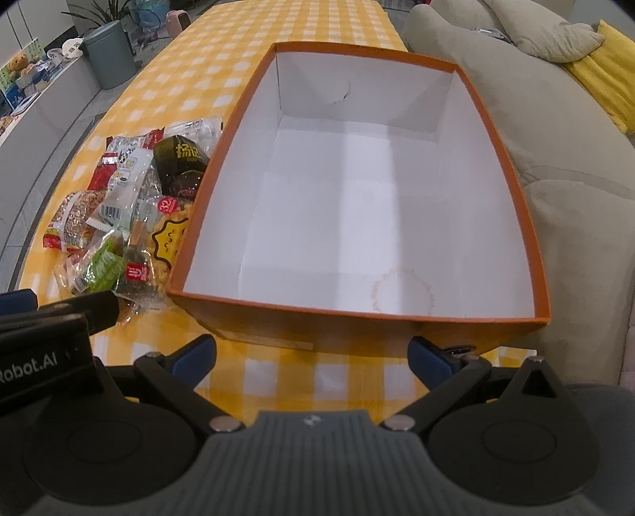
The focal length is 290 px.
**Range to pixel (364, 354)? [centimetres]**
22.2

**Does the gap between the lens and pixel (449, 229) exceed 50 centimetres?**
No.

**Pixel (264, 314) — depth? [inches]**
5.5

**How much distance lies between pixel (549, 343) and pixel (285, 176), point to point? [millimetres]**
401

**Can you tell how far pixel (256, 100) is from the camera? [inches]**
9.9

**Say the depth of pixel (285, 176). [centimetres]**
30.9

